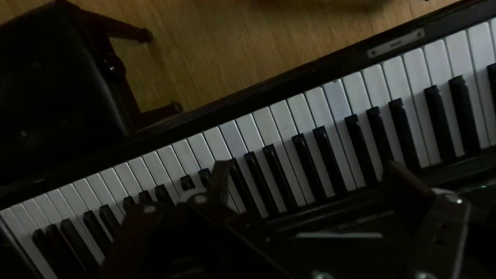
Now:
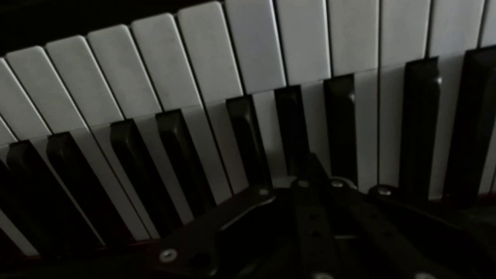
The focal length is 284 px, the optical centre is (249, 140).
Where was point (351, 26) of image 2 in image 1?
[266, 130]
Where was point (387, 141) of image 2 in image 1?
[297, 171]
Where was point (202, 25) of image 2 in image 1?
[213, 138]
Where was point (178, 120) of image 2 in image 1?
[208, 175]
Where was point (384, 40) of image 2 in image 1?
[280, 133]
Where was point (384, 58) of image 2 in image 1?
[283, 139]
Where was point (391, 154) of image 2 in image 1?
[301, 177]
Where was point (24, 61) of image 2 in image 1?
[150, 160]
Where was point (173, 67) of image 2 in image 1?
[204, 154]
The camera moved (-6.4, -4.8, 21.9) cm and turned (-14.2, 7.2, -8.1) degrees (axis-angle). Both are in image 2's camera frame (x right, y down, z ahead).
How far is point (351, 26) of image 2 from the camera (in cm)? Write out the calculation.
Same point in image 1: (266, 130)
Lens distortion: small
Without the rotation = (266, 130) rotated by (14.2, -7.2, 8.1) degrees = (237, 58)
Shift in x = 237 - 351 = -114 px
Pixels from centre = 237 - 249 = -12 px
Depth = (focal length * move right - pixels from centre * move ahead) / shift = (284 * (-6.4) - (-12) * 21.9) / (-114) = (-1817.6 - (-262.8)) / (-114) = -1554.8 / (-114) = 13.6 cm
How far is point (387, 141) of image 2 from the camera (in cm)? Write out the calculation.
Same point in image 1: (297, 171)
Lens distortion: small
Without the rotation = (297, 171) rotated by (14.2, -7.2, 8.1) degrees = (261, 104)
Shift in x = 261 - 387 = -126 px
Pixels from centre = 261 - 249 = 12 px
Depth = (focal length * move right - pixels from centre * move ahead) / shift = (284 * (-6.4) - 12 * 21.9) / (-126) = (-1817.6 - 262.8) / (-126) = -2080.4 / (-126) = 16.5 cm
